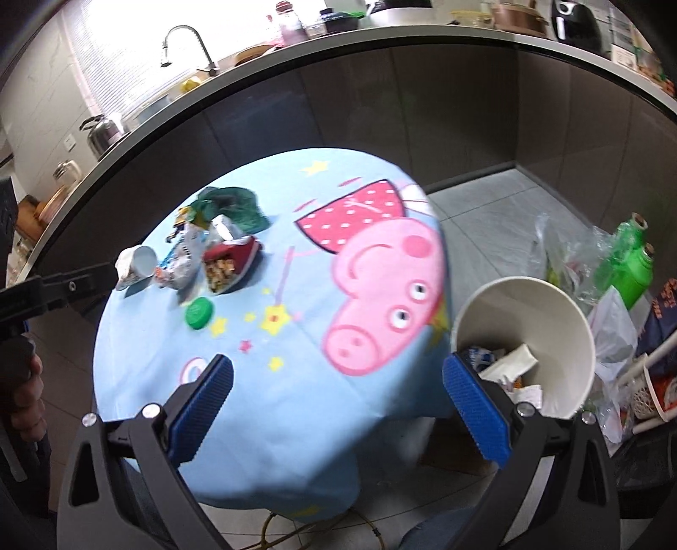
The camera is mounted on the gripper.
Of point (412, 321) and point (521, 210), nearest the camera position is point (412, 321).
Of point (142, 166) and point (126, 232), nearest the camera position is point (142, 166).
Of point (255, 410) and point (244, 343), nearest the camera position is point (255, 410).
